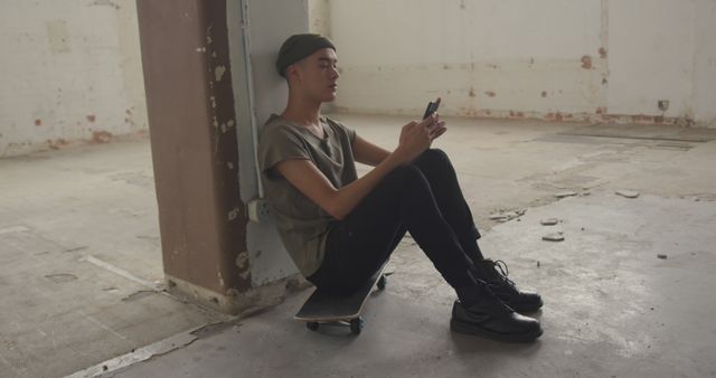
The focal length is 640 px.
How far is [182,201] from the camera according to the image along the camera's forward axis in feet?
7.73

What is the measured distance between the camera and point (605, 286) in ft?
7.73

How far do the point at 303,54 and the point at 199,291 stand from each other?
0.96 meters

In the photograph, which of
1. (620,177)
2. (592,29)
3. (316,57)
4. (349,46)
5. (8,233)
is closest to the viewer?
(316,57)

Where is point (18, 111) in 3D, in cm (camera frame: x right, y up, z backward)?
(-381, 87, -717)

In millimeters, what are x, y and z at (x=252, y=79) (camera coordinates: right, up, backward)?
(-363, 374, -2195)

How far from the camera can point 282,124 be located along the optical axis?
2070 millimetres

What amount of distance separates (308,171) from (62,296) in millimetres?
1295

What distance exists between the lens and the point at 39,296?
8.43ft

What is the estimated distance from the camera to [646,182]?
4.07 meters

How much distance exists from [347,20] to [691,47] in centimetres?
525

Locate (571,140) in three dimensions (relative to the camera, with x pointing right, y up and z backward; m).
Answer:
(2.03, 0.46, -6.09)

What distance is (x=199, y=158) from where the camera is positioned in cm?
222

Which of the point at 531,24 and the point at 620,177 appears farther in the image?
the point at 531,24

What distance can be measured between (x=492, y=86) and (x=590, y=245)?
5708 millimetres

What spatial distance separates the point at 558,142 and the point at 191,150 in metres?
4.50

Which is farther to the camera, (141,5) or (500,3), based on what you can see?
(500,3)

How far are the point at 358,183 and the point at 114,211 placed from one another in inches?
105

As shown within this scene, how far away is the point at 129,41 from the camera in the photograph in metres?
8.09

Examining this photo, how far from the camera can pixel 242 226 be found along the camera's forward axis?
2250mm

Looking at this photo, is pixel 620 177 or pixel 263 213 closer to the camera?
pixel 263 213

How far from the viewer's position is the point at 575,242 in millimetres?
2932

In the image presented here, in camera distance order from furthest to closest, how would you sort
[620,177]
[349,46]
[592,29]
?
[349,46], [592,29], [620,177]
